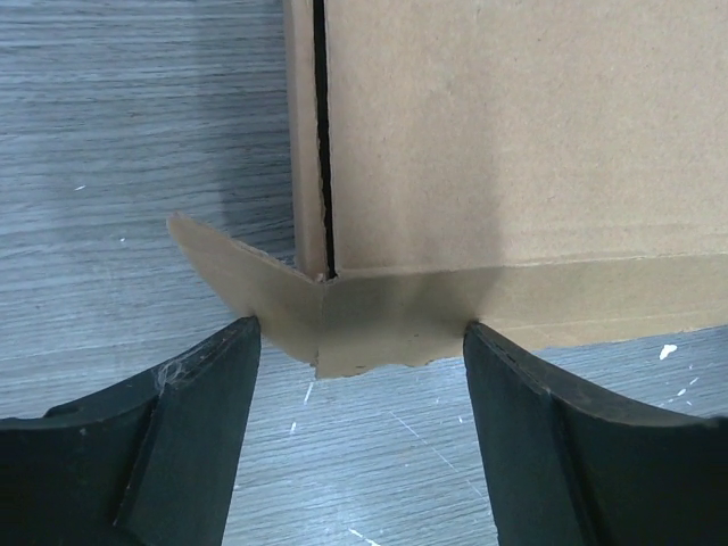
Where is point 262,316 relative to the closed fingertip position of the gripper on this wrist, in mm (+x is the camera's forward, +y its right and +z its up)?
(3, -33, 3)

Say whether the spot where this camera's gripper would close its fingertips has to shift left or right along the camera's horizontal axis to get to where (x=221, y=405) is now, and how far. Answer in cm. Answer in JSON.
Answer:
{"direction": "left", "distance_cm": 3.4}

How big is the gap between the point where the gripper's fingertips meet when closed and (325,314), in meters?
0.03

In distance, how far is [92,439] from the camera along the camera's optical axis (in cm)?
5.9

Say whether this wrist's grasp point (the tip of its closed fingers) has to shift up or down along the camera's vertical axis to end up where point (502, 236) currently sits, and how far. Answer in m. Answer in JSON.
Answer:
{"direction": "up", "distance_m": 0.027}

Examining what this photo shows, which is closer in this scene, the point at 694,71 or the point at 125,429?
the point at 125,429

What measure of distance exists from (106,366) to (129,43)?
0.12m

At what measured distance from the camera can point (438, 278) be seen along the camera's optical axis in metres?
0.12

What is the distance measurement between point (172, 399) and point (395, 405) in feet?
0.43

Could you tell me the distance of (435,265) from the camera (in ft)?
0.37

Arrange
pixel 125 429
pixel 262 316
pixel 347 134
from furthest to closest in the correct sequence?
1. pixel 262 316
2. pixel 347 134
3. pixel 125 429

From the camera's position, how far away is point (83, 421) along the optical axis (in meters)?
0.06

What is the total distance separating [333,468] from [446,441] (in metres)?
0.05

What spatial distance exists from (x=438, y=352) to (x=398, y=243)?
0.07 metres

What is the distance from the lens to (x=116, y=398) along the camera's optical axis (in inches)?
3.25

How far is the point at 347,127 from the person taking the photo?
0.351 ft

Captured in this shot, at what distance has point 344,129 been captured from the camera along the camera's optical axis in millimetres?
107

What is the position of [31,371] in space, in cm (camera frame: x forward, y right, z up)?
(16.3, -12.3, -3.6)

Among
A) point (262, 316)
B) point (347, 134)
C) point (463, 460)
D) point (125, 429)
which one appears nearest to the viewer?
point (125, 429)

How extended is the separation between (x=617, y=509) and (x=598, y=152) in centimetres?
9.3

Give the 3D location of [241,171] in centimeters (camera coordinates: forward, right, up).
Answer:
(16.4, -4.5, 3.8)

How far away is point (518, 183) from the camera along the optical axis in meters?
0.12

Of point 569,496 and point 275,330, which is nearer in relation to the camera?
point 569,496

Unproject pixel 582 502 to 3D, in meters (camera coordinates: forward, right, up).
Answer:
(0.069, 0.034, -0.036)

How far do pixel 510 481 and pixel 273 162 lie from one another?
0.424 ft

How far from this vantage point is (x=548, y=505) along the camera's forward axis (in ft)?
0.27
